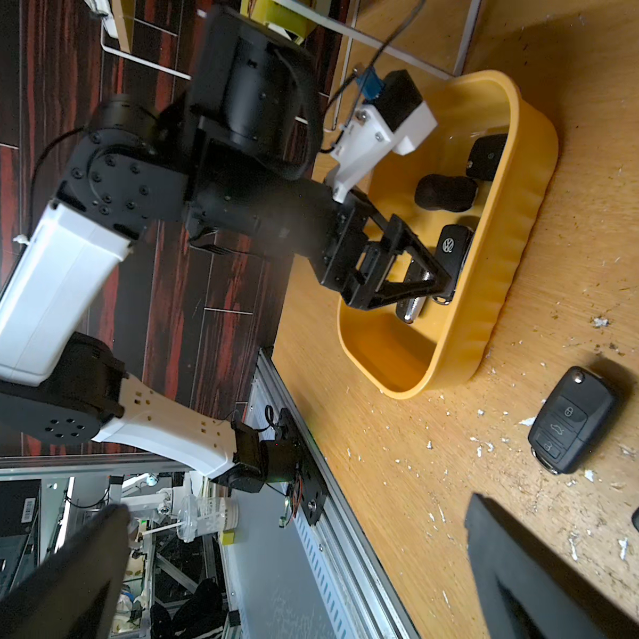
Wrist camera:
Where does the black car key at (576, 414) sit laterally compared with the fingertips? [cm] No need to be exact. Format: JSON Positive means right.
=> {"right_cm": 18}
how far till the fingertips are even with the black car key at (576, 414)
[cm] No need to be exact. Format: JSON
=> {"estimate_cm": 11}
